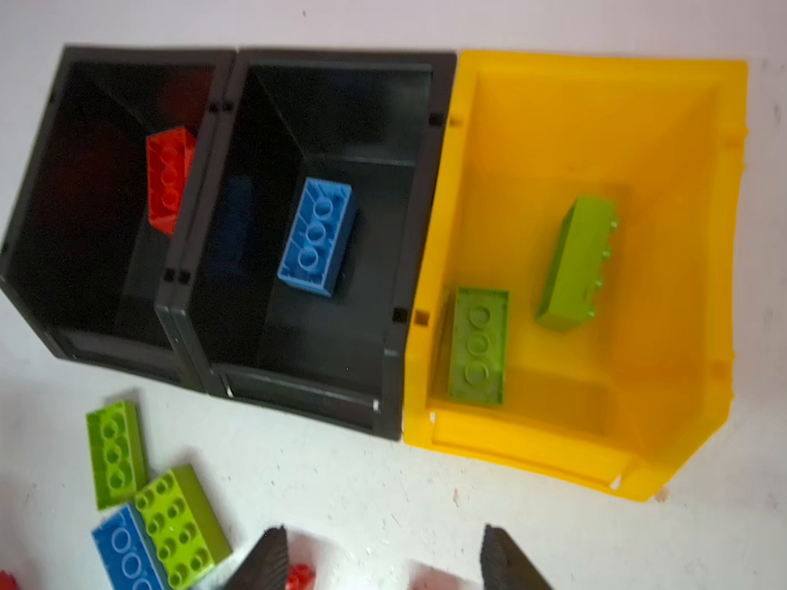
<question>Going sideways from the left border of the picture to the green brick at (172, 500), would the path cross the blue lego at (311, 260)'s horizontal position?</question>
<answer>No.</answer>
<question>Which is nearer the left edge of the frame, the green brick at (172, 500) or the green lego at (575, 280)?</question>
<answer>The green brick.</answer>
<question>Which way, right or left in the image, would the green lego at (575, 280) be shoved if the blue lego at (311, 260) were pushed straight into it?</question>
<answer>Right.</answer>
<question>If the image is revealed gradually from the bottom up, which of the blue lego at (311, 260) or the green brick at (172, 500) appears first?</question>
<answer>The green brick.</answer>
